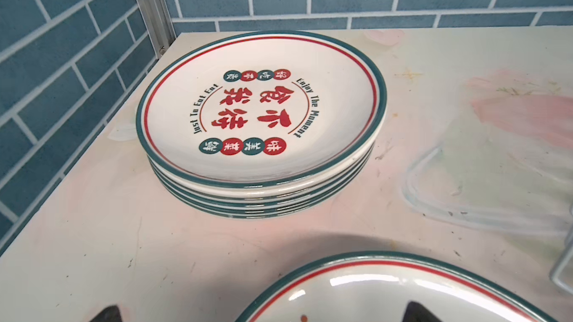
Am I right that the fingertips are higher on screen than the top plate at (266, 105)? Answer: no
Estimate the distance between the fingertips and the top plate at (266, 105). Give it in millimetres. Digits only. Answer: 202
